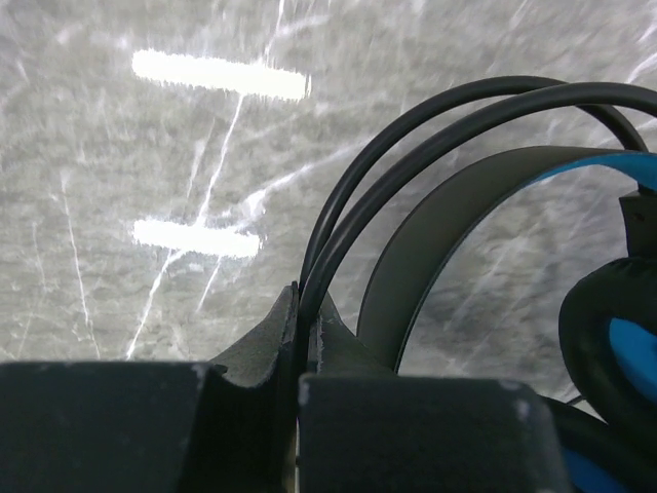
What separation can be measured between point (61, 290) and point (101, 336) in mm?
39

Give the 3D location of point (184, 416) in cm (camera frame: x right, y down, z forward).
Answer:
(-1.2, 1.4, 3.3)

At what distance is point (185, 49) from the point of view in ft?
0.708

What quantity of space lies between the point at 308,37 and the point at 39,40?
14.3cm

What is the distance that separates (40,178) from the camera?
23.3 cm

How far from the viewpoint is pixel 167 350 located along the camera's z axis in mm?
268

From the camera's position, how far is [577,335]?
0.663ft

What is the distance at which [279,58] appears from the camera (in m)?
0.218

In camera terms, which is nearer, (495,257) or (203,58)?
(203,58)

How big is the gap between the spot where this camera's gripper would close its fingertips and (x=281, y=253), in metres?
0.105

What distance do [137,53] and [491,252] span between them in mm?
237

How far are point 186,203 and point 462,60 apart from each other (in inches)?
7.02

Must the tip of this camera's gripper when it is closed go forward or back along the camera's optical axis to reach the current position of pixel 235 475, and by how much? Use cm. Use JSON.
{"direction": "back", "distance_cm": 9.9}

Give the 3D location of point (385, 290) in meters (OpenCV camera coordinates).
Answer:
(0.022, 0.015, 0.151)

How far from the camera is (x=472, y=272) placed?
0.258 metres

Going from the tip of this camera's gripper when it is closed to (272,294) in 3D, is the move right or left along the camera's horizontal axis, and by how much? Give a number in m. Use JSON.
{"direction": "left", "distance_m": 0.029}

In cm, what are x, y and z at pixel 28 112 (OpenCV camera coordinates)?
(-16.7, -7.6, 22.2)

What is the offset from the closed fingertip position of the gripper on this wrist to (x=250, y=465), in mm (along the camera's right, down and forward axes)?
(-5, 13, -92)

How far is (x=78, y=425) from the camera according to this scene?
1.21 inches

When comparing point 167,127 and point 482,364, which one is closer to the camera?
point 167,127

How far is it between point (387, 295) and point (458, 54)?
153mm

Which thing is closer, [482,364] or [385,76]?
[385,76]

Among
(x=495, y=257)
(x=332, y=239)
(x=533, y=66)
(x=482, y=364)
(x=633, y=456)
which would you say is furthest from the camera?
(x=482, y=364)

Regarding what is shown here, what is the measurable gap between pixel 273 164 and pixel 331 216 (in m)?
0.109

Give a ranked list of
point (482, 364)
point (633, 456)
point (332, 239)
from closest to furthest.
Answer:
point (332, 239), point (633, 456), point (482, 364)

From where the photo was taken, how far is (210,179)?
9.30 inches

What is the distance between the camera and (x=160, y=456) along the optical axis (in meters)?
0.030
